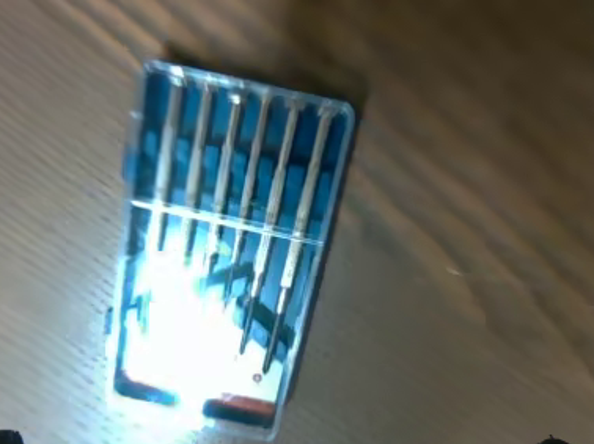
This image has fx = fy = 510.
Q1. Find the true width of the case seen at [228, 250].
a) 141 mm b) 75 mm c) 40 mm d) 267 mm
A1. b

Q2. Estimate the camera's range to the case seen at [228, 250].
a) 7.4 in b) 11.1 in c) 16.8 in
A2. a

